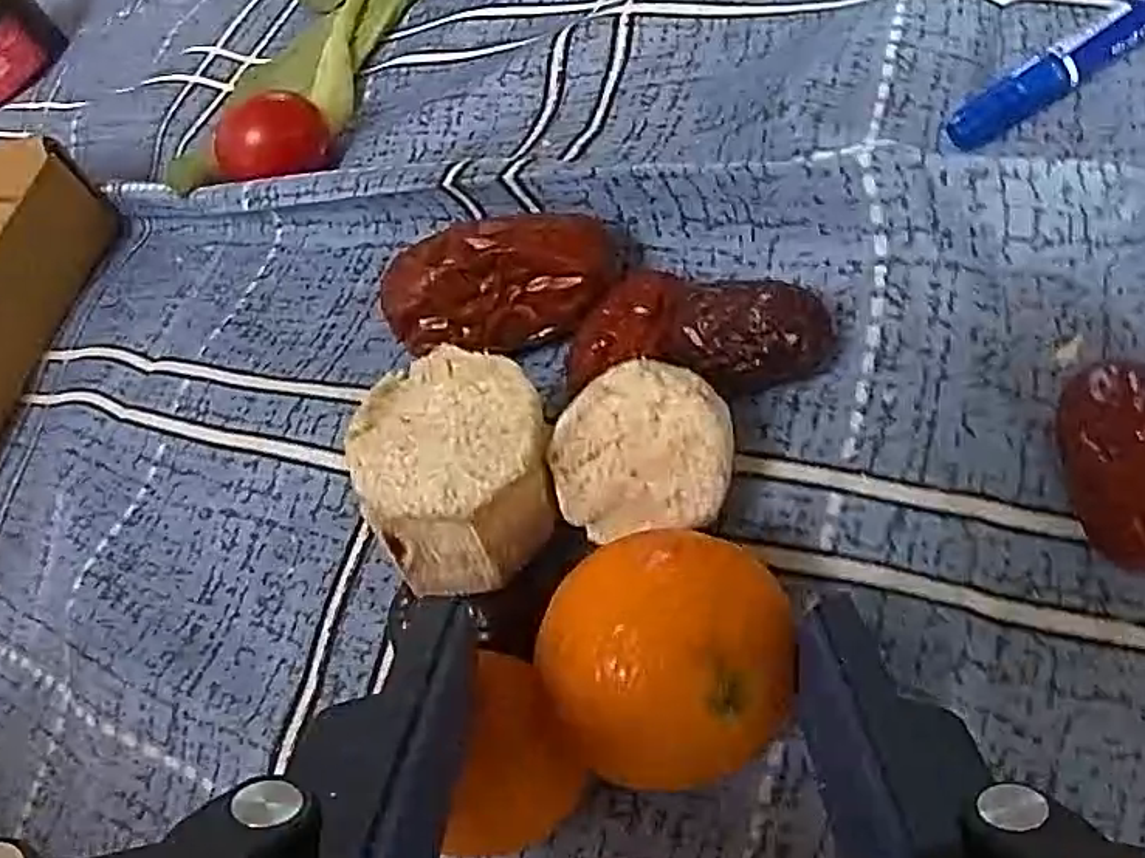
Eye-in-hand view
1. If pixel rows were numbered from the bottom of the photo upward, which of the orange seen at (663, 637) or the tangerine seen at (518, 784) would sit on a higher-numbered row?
the orange
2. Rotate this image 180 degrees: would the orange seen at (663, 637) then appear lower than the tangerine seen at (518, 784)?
yes
